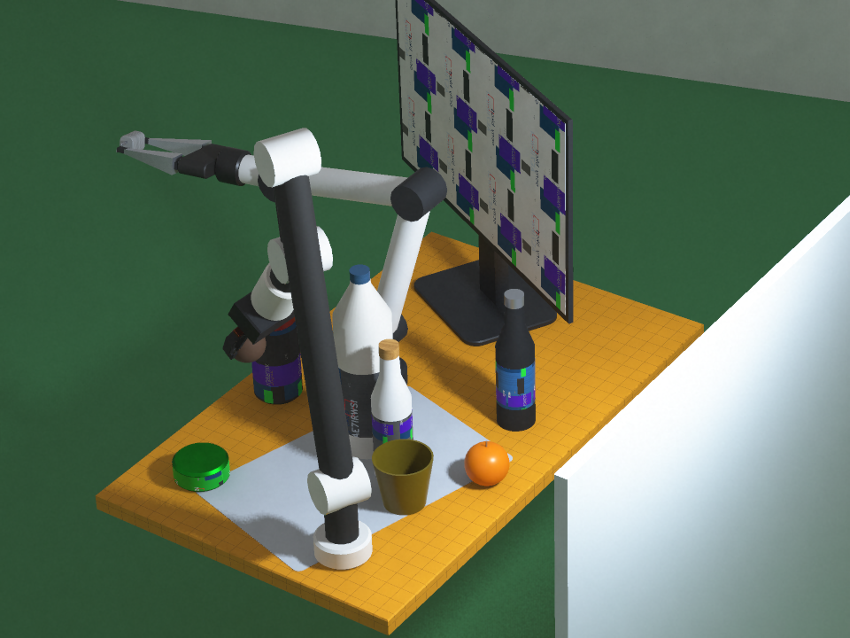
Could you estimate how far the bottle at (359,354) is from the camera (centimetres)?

About 393 cm

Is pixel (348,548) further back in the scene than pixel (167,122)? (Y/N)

N

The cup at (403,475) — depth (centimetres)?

About 387 cm

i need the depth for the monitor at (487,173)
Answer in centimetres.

About 422 cm

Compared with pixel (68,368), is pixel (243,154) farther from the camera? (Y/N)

N

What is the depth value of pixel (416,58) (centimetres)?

About 435 cm

